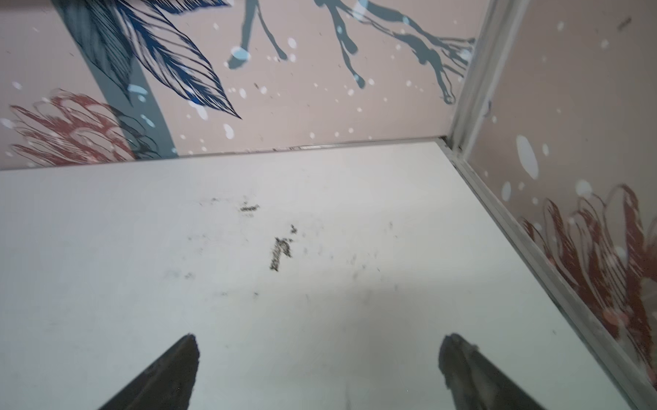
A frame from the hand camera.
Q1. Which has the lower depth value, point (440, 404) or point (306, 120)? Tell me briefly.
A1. Point (440, 404), by the look of it.

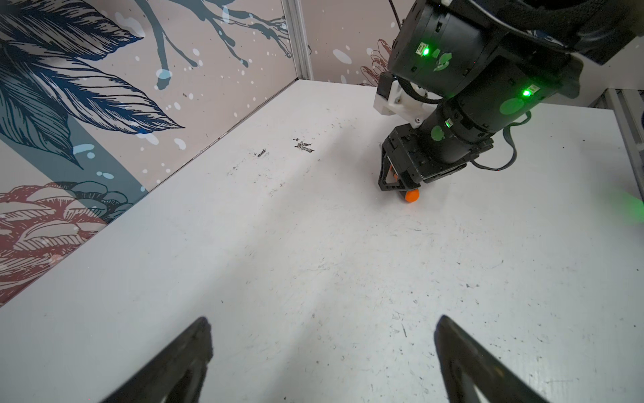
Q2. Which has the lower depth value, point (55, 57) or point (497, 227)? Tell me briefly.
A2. Point (497, 227), by the look of it.

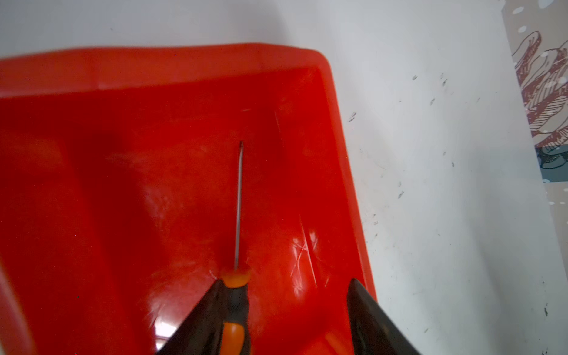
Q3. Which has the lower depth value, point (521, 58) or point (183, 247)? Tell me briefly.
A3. Point (183, 247), by the look of it.

